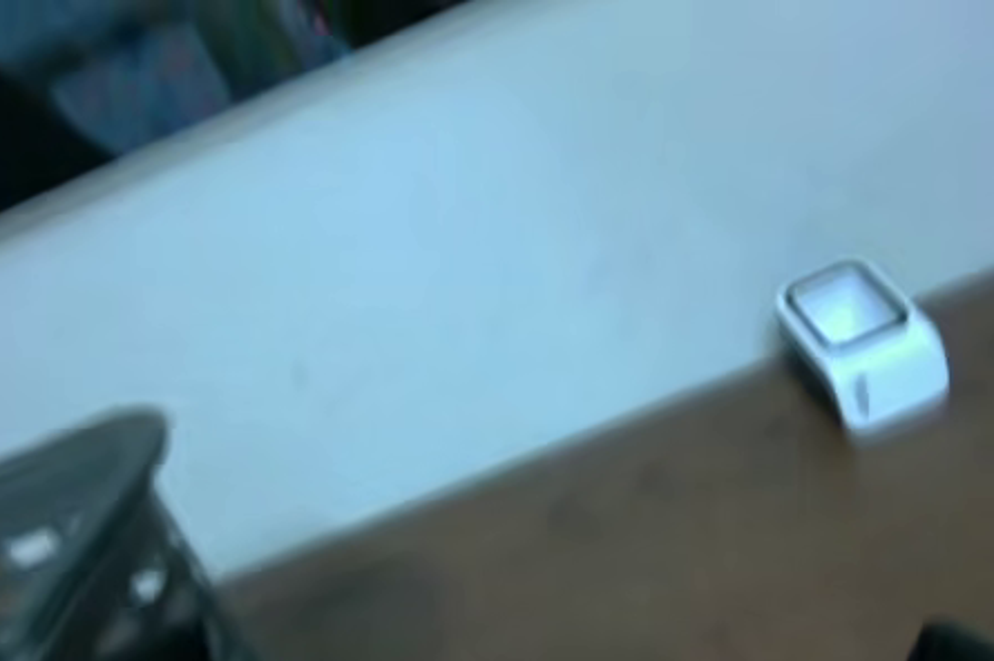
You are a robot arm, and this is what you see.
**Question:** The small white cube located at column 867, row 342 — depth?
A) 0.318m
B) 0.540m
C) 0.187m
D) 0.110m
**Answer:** B

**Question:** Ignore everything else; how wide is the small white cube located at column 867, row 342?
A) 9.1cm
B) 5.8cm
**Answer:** A

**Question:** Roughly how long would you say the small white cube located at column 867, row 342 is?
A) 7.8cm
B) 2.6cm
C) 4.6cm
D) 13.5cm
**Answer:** D

